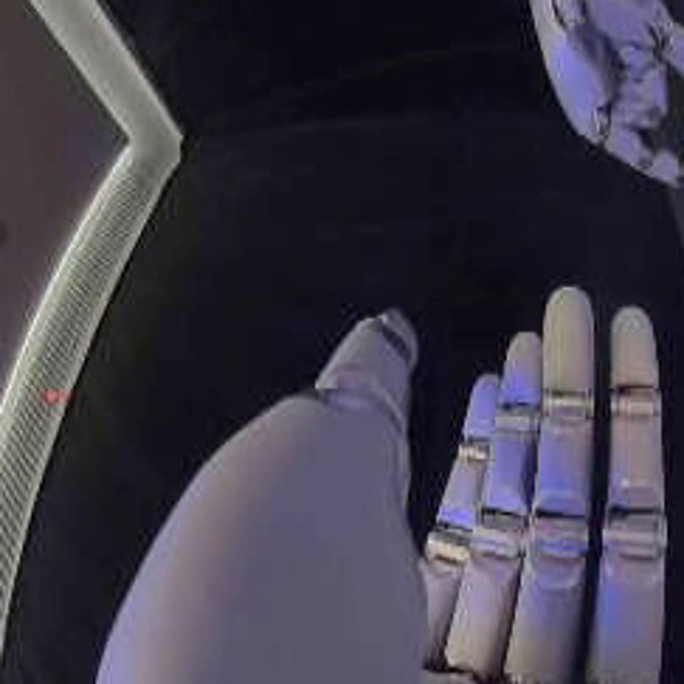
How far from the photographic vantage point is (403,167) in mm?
1081

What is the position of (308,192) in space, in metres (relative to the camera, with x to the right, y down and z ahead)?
(-0.102, -0.363, 1.154)

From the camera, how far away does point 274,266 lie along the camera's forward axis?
102.0 centimetres

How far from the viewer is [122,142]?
1448 mm

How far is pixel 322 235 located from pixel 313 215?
87 mm

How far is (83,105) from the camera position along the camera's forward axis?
1.312 meters

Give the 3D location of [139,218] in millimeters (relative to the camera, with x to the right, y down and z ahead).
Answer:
(-785, -415, 1399)

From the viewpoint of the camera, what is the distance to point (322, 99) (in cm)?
142.1

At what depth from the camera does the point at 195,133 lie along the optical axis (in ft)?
5.731

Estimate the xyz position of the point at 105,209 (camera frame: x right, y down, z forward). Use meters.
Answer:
(-0.879, -0.432, 1.299)

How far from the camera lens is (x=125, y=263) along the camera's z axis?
1.303 meters

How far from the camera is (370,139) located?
3.978 ft

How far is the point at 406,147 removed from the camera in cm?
112.8

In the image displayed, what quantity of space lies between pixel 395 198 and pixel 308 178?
31.9cm
